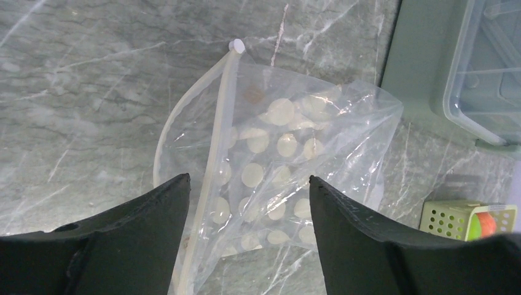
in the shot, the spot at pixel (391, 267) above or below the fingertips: below
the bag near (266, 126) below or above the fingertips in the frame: above
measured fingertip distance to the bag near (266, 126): 18 centimeters
